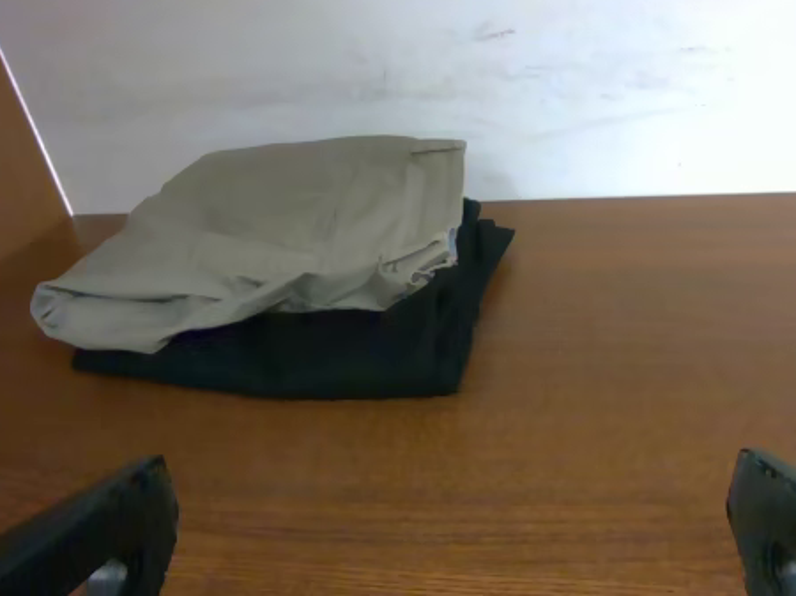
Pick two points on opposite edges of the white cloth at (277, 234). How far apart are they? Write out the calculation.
Real span: about 29.0 cm
Edges: (64, 275), (460, 200)
Span in the image = sqrt((460 - 64)^2 + (275 - 200)^2) = 403 px
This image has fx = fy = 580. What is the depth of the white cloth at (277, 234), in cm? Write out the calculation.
Distance = focal length * real span / span in the image = 580 * 29.0 / 403 = 41.7 cm
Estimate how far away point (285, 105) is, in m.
0.60
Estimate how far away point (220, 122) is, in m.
0.61
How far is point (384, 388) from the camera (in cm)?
35.3
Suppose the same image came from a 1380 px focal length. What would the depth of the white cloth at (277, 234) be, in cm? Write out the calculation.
Distance = focal length * real span / span in the image = 1380 * 29.0 / 403 = 99.3 cm
